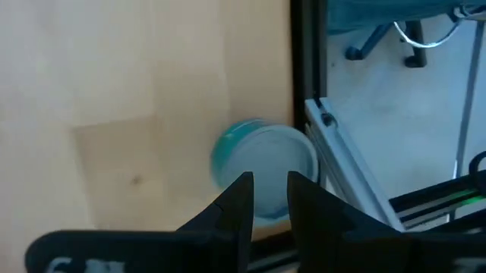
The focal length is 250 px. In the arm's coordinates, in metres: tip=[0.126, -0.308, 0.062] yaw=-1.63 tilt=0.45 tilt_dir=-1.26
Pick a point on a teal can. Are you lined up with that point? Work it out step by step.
Teal can: at (262, 147)
Where the gripper would land: (234, 159)
Gap right in the picture ~ 0.019 m
Gap up in the picture ~ 0.006 m
Picture right, in the arm's axes = (cos(yaw), sin(yaw)) = (cos(-1.63), sin(-1.63)) = (-0.059, -0.998)
Picture up, in the arm's axes = (-sin(yaw), cos(yaw)) = (0.998, -0.059)
Move = gap right * picture right + gap up * picture up = 0.019 * (-0.059, -0.998) + 0.006 * (0.998, -0.059) = (0.005, -0.019) m
New position = tip + move = (0.126, -0.308) + (0.005, -0.019) = (0.131, -0.327) m
Distance to move = sqrt(0.005**2 + (-0.019)**2) = 0.01965 m
Lined up (within 0.02 m)? 0.01965 < 0.02, so yes
